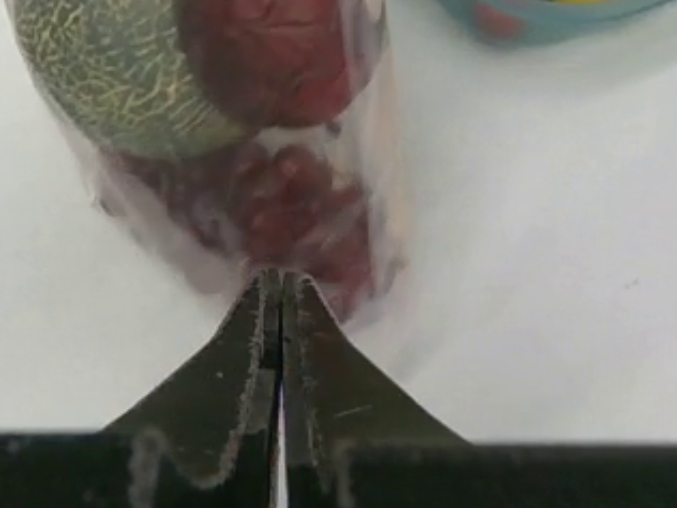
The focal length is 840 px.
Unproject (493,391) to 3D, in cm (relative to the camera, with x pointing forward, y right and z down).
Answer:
(40.1, 7.1, 6.3)

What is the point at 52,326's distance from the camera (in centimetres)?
38.6

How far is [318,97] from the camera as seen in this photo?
26.2 cm

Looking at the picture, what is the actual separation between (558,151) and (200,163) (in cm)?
22.3

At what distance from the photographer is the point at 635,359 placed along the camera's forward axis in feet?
1.358

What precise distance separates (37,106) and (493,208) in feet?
0.785

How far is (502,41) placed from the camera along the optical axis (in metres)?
0.448

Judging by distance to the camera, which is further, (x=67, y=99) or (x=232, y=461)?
(x=67, y=99)

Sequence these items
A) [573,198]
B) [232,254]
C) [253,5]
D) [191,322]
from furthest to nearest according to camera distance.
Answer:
[573,198] > [191,322] > [232,254] > [253,5]

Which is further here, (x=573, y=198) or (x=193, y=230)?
(x=573, y=198)

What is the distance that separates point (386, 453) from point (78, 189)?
395 millimetres

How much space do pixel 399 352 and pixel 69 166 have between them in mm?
186

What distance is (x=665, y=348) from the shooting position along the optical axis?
0.417 m

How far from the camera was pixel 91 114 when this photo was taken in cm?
29.2

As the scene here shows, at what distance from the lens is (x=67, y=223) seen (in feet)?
1.314

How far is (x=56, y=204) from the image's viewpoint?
402 mm

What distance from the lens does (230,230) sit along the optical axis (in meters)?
0.313

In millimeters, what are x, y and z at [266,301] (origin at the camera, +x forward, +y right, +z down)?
(129, -11, 7)

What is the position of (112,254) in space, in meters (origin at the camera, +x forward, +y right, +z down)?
(0.398, -0.110, -0.001)

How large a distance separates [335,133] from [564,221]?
0.644 ft

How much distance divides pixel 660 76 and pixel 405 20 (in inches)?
5.63

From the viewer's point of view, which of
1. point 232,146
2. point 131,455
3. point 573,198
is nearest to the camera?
point 131,455

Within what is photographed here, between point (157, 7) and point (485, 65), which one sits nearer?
point (157, 7)
